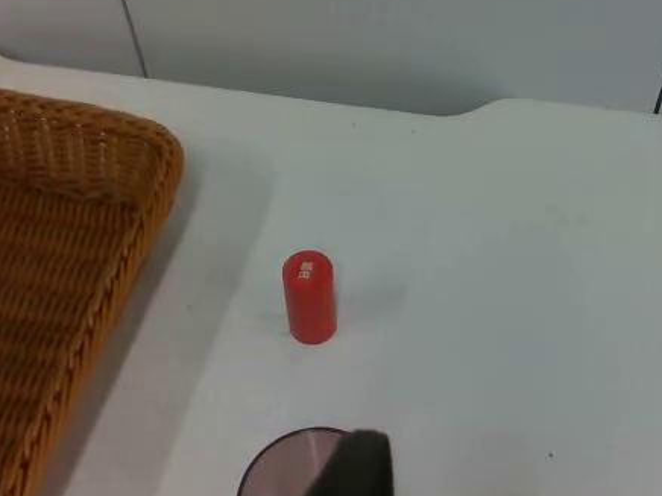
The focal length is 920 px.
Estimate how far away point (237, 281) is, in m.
0.599
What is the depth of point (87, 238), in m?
0.602
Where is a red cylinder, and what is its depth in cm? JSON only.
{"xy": [308, 273], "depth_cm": 52.6}
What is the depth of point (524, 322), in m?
0.587
